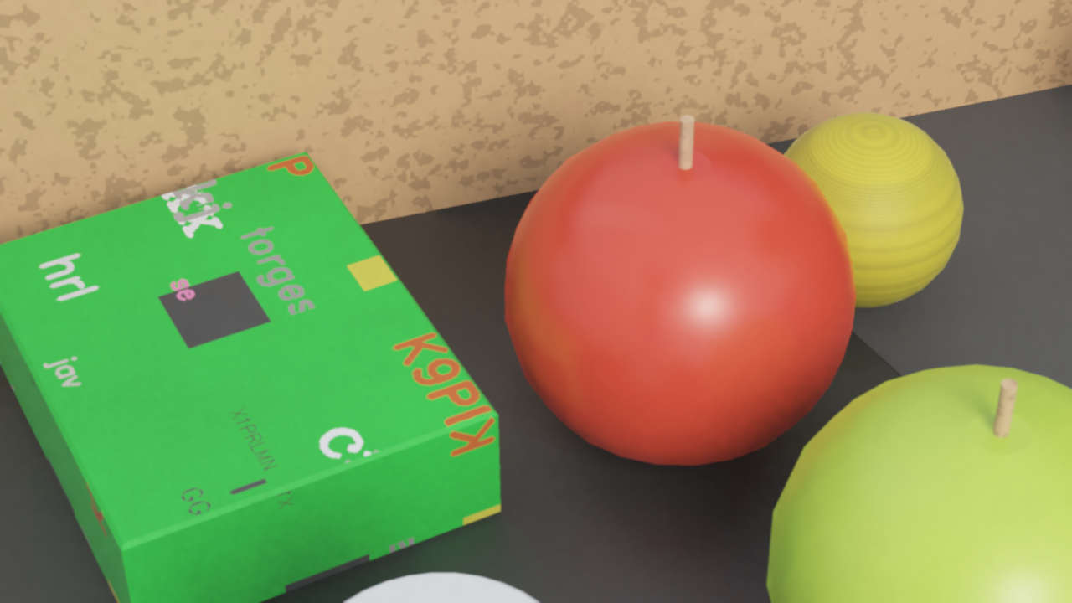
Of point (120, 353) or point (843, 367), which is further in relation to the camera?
point (843, 367)

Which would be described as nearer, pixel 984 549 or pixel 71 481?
pixel 984 549

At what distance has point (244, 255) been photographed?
16.85 inches

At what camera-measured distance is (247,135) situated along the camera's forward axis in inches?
17.86

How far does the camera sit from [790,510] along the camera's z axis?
35.1 centimetres

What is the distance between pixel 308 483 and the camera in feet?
1.254

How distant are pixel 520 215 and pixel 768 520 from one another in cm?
10.3

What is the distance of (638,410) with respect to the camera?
390 millimetres

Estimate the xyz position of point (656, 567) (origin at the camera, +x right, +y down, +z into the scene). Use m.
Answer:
(0.022, 0.049, 0.401)

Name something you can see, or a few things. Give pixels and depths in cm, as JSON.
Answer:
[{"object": "ball", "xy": [885, 200], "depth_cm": 42.8}]

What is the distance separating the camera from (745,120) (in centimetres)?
49.2

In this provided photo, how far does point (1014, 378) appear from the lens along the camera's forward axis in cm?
35.2

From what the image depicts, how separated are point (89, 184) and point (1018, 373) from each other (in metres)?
0.198

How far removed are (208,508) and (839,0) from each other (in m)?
0.189

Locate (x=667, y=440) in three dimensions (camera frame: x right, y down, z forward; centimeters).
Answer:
(2.4, 2.5, 39.4)

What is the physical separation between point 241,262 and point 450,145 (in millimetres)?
65

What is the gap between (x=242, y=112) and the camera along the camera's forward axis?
0.450 meters

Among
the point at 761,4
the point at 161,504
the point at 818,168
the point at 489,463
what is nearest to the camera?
the point at 161,504
